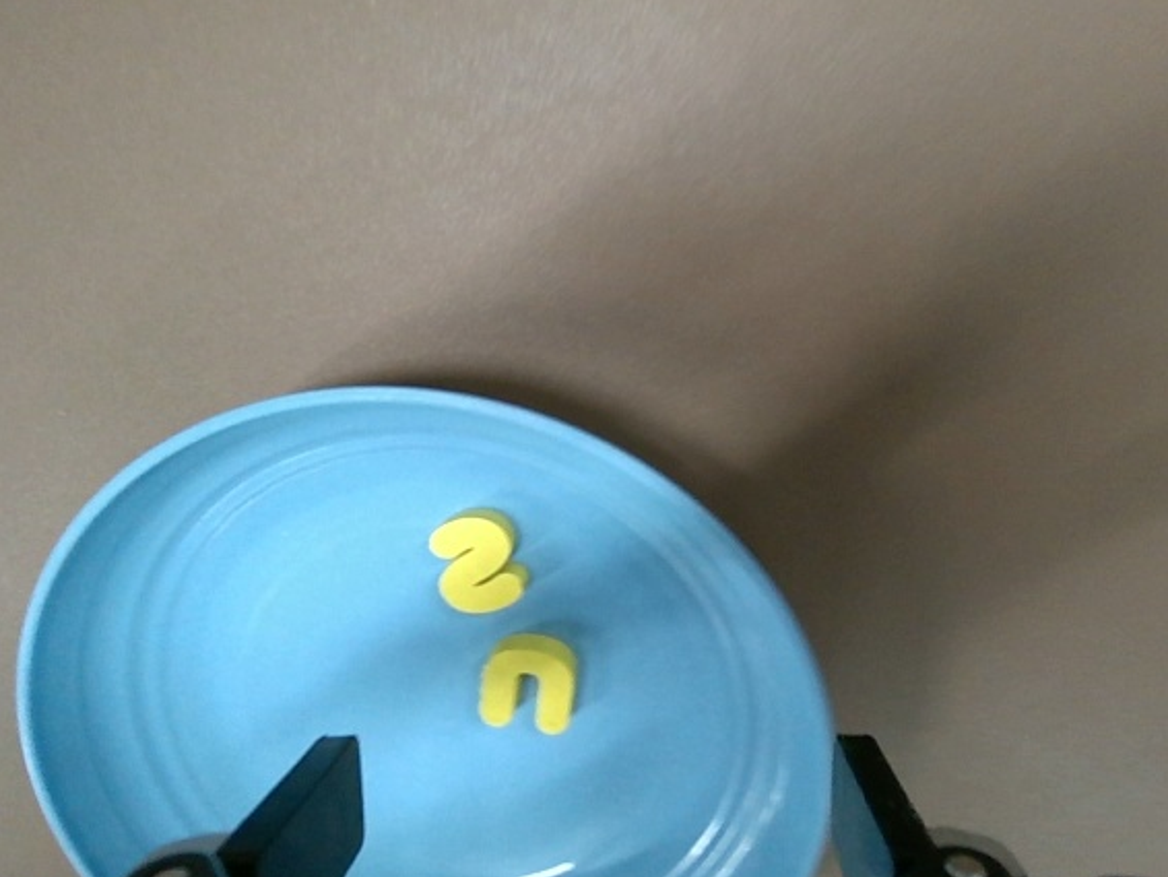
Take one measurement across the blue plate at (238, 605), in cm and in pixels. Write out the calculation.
True size ≈ 18.5 cm
Edges: (21, 662), (812, 662)
Apparent size = 812 - 21 = 791 px
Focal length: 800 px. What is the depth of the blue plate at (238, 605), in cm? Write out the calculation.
Depth = focal length × true size / apparent size = 800 × 18.5 / 791 = 18.7 cm
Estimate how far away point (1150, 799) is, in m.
0.22
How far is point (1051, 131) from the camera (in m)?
0.17
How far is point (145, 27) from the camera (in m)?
0.17
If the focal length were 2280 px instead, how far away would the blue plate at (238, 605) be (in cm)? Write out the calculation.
Depth = focal length × true size / apparent size = 2280 × 18.5 / 791 = 53.3 cm
